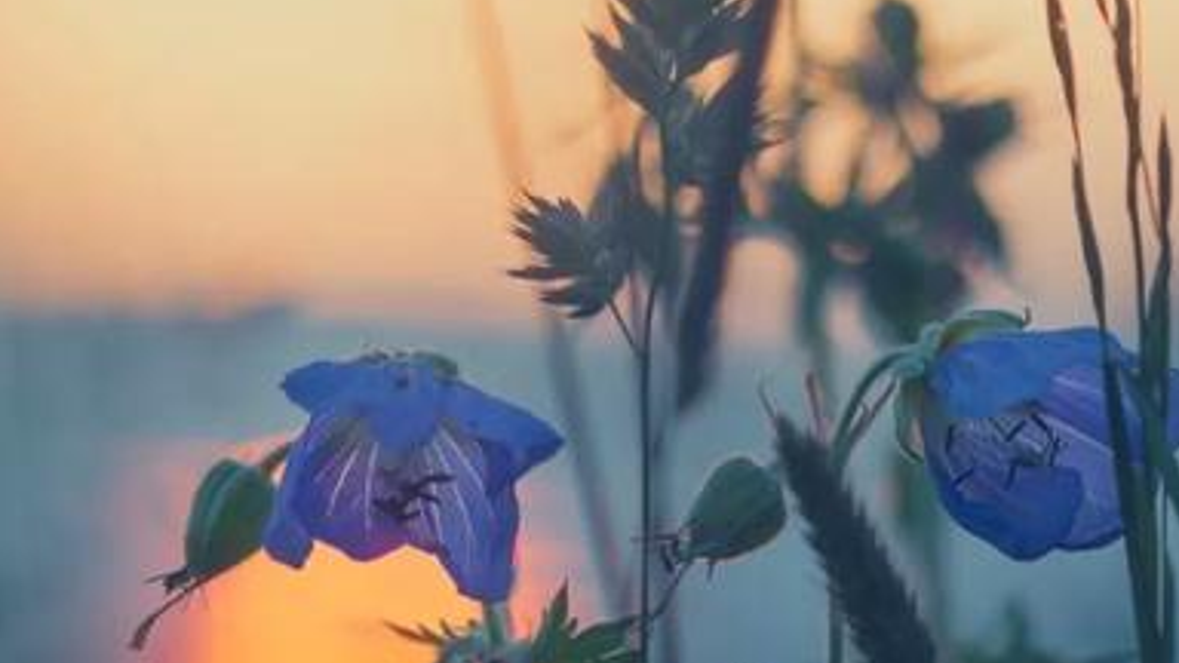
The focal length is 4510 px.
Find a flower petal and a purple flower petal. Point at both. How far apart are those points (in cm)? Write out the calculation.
Flower petal: at (1011, 366), depth ≈ 56.2 cm
Purple flower petal: at (1002, 489), depth ≈ 57.5 cm
Gap in the image plane ≈ 1.5 cm
Depth gap = 57.5 - 56.2 = 1.3 cm
Total distance = sqrt(gap in the image plane^2 + depth gap^2) = sqrt(1.5^2 + 1.3^2) = 2.0 cm
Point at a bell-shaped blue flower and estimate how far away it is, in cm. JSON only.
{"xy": [1036, 437], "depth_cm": 59.7}
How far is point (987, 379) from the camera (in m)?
0.56
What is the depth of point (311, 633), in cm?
68.1
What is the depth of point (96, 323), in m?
0.70
